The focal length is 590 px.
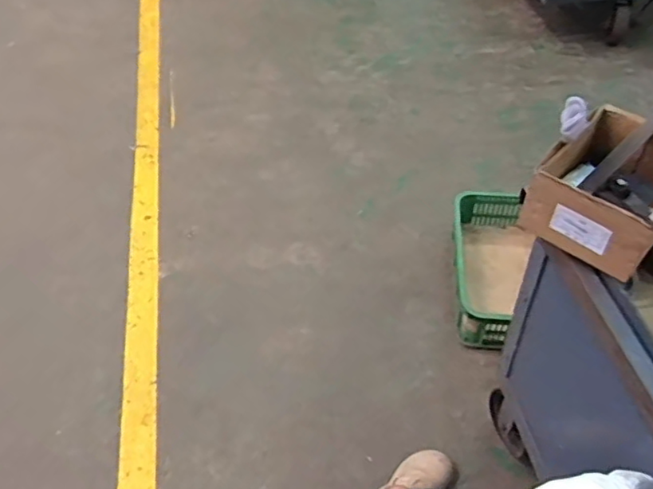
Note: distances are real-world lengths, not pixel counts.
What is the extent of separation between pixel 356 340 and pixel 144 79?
144.2cm

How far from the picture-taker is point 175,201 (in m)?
1.781

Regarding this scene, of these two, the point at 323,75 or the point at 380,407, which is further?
the point at 323,75

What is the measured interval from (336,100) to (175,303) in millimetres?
1060

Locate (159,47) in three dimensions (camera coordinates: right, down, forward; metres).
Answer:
(-0.659, -0.782, 2.367)

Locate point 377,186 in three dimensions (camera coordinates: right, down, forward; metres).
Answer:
(0.163, -0.184, 1.864)

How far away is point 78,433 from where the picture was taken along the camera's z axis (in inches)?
51.59

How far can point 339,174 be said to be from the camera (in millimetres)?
1951

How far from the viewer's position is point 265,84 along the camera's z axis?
7.104 ft

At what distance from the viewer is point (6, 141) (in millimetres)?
2091

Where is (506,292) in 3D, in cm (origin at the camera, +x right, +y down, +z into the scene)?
(47.6, 12.7, 153.3)

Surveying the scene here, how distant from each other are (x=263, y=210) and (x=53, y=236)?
24.63 inches

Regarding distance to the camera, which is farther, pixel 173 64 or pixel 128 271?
pixel 173 64

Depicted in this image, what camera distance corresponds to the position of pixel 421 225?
171.6 centimetres

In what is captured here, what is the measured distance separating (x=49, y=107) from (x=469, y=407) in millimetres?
2028

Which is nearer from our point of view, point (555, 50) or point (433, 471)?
point (433, 471)

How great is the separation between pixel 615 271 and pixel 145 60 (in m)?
2.124

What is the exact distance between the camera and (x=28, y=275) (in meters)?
1.692

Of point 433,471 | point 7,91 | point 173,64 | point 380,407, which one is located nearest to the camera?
point 433,471

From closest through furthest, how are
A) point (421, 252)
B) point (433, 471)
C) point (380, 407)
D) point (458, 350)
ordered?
point (433, 471)
point (380, 407)
point (458, 350)
point (421, 252)

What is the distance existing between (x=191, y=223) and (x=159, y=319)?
353 mm

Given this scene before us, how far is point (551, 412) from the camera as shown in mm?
1059

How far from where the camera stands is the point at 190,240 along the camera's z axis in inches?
68.15
